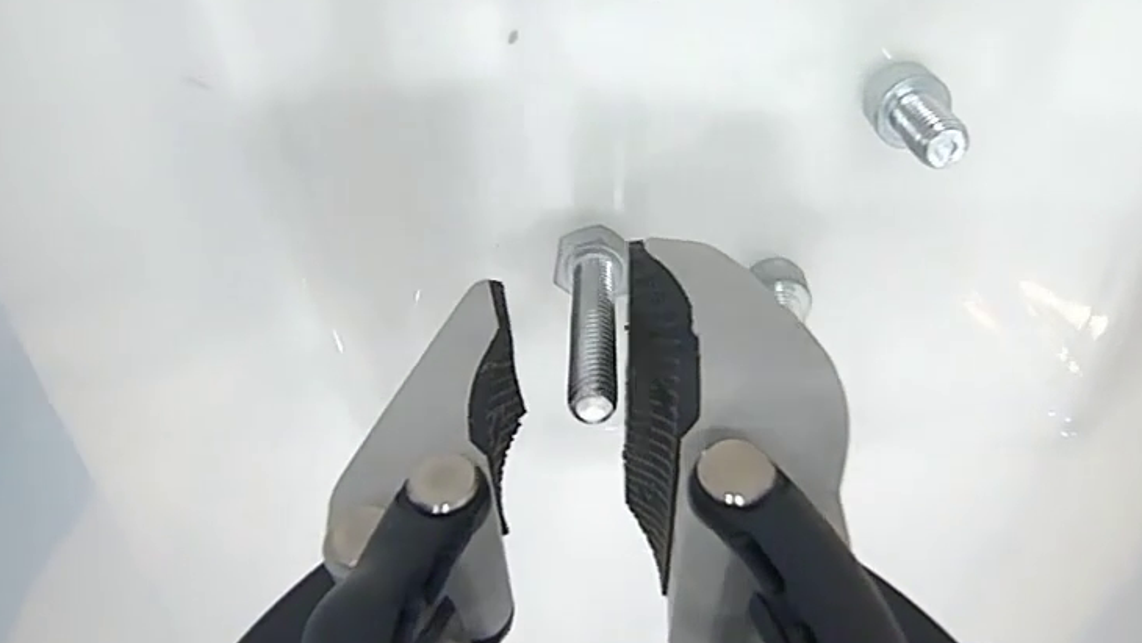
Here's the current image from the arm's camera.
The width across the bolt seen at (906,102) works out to 1.3 centimetres.
